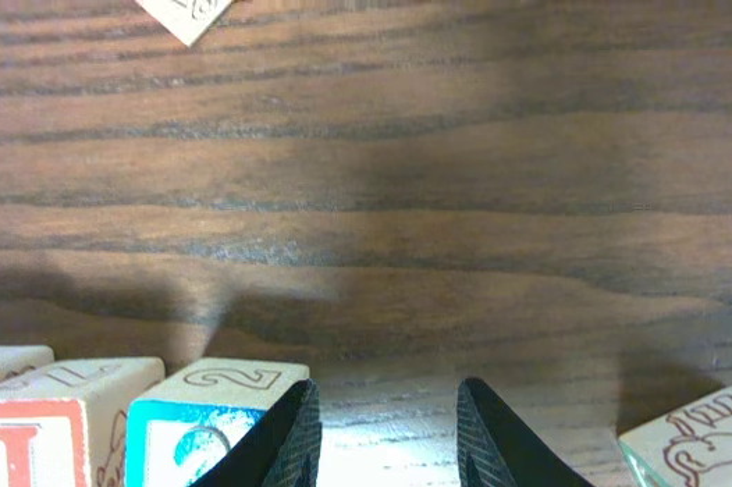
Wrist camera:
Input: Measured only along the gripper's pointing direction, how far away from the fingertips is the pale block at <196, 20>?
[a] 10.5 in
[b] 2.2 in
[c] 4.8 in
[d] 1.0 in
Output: [b]
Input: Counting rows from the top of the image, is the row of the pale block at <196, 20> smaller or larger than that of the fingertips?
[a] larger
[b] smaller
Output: [b]
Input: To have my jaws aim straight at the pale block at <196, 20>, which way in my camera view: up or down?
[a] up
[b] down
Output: [a]
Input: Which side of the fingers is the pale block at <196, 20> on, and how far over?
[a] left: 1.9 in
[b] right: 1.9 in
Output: [a]
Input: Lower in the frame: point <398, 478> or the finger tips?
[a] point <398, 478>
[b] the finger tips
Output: [a]
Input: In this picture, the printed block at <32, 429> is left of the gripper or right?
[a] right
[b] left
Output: [b]
